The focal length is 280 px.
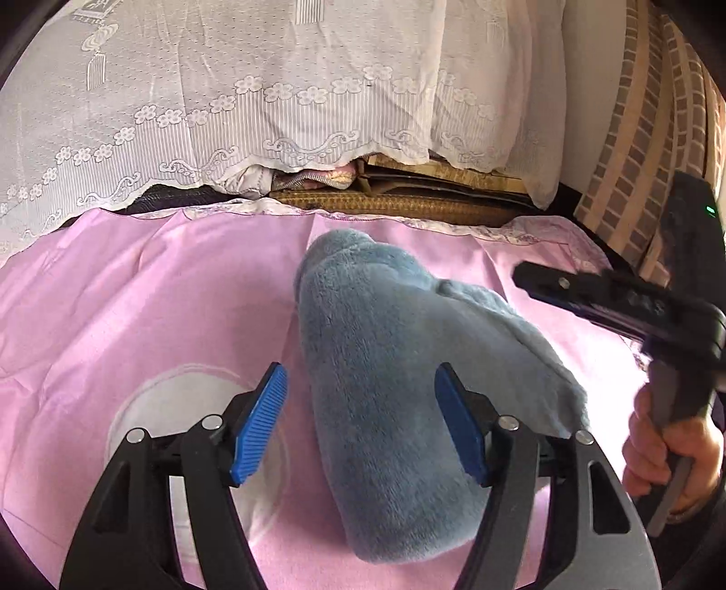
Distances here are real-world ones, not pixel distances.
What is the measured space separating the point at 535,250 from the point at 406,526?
1.589ft

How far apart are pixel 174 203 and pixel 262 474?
0.534 meters

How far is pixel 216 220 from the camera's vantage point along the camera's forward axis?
36.4cm

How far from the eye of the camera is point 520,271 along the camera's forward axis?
15.4cm

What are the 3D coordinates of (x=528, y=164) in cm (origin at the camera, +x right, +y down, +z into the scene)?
(42.5, -33.5, 55.0)

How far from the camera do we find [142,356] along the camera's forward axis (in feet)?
0.665

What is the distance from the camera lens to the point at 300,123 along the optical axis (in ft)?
1.346

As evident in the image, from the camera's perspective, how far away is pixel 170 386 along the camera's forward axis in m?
0.189

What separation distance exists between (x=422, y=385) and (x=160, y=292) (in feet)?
0.993

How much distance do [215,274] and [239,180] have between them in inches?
10.43

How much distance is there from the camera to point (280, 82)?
1.181ft

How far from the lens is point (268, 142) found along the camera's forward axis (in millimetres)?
428

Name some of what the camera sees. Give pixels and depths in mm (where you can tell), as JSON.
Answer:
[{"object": "fleece", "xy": [399, 386], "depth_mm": 121}, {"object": "lace curtain", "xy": [226, 91]}, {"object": "pink sheet", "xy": [135, 295], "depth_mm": 243}]

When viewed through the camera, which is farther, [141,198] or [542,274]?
[141,198]

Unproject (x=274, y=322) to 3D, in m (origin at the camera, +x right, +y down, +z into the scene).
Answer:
(-0.082, 0.024, 0.261)

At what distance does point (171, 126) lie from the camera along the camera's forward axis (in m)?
0.361

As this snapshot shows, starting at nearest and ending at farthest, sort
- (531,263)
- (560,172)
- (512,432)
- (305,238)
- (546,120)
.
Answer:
(512,432), (531,263), (305,238), (546,120), (560,172)

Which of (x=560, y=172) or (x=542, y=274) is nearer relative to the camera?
(x=542, y=274)
